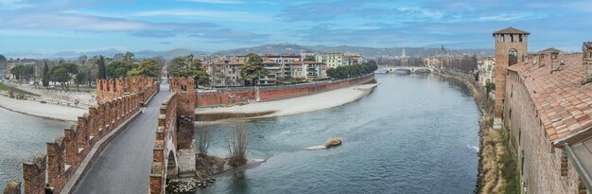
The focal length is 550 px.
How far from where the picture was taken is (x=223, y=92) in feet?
230

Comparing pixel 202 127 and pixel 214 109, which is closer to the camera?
pixel 202 127

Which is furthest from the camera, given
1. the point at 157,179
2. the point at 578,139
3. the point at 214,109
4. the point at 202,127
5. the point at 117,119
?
the point at 214,109

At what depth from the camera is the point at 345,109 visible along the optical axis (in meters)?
65.2

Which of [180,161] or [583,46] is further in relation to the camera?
[180,161]

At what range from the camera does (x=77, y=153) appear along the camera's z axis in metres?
15.0

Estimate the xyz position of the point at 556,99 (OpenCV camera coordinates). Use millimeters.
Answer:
(5843, 64, 12312)

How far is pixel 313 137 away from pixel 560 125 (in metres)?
34.0

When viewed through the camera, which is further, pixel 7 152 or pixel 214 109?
pixel 214 109

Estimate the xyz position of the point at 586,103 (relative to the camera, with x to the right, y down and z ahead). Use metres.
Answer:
(5.20, 0.12, 9.81)

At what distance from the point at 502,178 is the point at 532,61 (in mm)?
9611

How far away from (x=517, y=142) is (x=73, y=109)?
52.0m

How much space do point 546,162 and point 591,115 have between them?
324cm

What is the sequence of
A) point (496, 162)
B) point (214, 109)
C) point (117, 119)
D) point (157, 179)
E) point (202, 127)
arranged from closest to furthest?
point (157, 179) < point (117, 119) < point (496, 162) < point (202, 127) < point (214, 109)

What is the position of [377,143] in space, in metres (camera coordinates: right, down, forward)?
(5.88, 3.33, 39.47)

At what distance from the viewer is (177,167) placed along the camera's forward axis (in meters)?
27.8

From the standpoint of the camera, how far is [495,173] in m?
26.0

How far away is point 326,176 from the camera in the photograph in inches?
1172

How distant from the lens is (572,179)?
7.79 meters

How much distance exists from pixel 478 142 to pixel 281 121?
64.7 ft

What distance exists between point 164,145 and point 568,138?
1204 cm

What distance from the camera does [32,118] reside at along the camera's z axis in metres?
58.5

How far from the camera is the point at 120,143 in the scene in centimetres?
1958
